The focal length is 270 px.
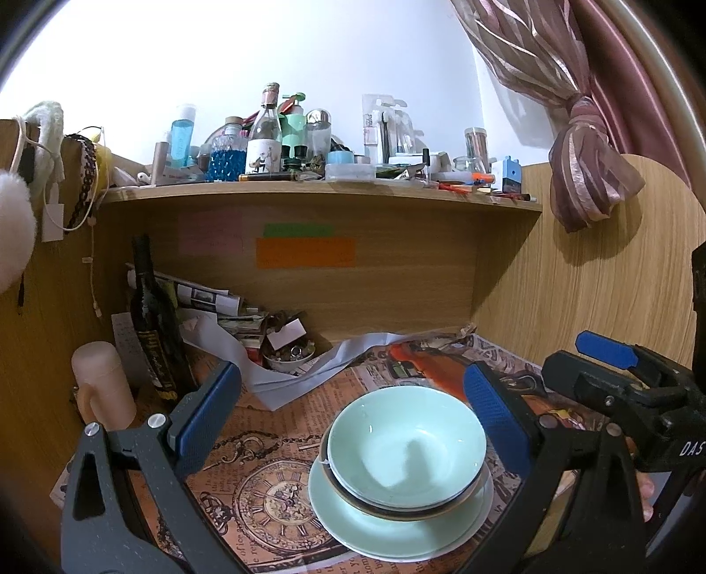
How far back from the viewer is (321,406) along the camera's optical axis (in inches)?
16.11

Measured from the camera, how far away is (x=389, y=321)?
629 mm

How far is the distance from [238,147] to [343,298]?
1.240ft

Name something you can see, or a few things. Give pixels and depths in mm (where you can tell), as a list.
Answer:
- pale green bowl (406,446): 250 mm
- dark bottle (152,318): 295 mm
- darker-rimmed dish (397,507): 150 mm
- pale green plate (397,530)

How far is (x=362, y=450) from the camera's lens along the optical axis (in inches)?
9.59

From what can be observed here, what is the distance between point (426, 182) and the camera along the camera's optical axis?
36.6 centimetres

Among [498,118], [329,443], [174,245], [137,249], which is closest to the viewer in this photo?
[329,443]

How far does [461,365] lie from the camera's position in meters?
0.543

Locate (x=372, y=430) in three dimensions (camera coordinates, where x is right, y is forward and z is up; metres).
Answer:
(0.021, 0.261, -0.158)

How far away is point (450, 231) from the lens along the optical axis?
24.15 inches

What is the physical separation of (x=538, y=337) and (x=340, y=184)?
1.505ft

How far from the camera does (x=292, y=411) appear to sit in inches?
15.37

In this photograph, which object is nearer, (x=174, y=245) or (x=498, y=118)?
(x=174, y=245)

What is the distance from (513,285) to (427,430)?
1.300 ft

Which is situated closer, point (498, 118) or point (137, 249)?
point (137, 249)

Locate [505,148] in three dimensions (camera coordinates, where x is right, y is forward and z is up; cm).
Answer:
(38.0, 53.6, 33.8)

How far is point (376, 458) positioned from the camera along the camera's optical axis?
239 mm

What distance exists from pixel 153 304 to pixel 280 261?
0.288m
